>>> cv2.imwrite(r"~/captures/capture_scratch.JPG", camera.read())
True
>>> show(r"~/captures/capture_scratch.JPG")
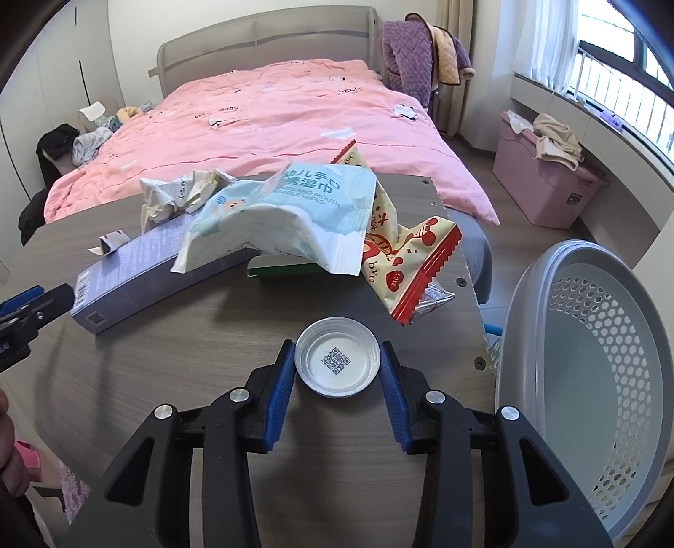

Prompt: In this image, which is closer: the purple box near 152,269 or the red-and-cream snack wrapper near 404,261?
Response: red-and-cream snack wrapper

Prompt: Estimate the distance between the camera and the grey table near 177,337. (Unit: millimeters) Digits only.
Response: 139

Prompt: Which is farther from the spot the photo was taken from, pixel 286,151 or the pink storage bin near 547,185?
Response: pink storage bin near 547,185

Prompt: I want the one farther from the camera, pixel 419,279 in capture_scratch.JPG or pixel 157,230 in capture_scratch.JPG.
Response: pixel 157,230 in capture_scratch.JPG

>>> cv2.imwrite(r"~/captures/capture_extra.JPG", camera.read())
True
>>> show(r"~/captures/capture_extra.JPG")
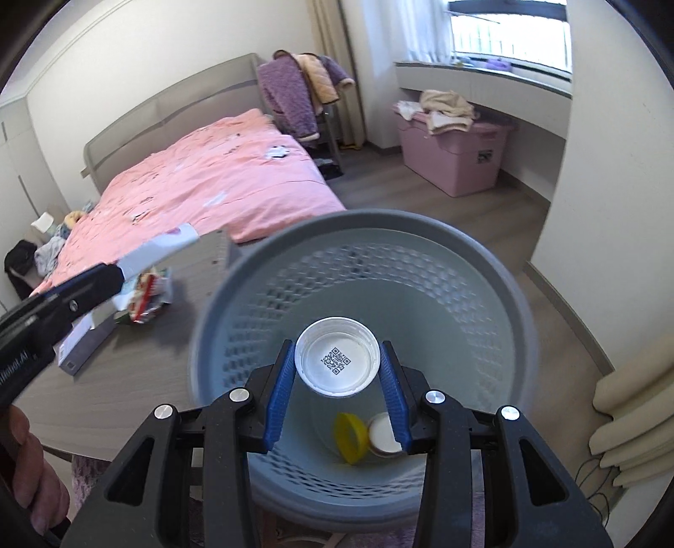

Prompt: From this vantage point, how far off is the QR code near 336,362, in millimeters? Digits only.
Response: 121

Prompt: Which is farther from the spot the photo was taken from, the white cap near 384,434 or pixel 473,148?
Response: pixel 473,148

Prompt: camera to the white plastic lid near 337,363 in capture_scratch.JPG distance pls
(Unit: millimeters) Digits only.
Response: 119

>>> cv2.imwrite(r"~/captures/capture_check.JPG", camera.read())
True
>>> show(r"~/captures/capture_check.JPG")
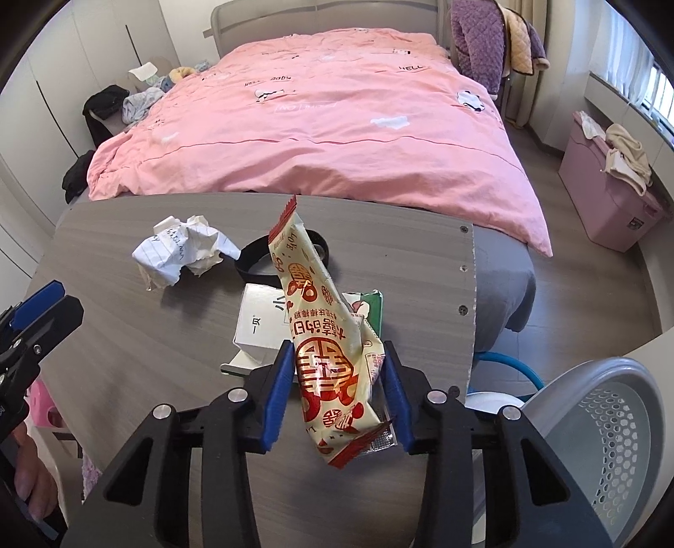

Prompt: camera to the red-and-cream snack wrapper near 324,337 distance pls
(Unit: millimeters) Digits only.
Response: 108

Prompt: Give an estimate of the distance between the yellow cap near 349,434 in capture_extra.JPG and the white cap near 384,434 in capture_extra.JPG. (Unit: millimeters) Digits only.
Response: 55

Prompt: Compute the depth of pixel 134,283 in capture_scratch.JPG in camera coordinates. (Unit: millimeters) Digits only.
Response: 131

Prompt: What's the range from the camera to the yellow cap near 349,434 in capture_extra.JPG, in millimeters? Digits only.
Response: 302

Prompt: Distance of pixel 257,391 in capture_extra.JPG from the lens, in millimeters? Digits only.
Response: 81

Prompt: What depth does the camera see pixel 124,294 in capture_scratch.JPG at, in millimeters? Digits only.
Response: 131

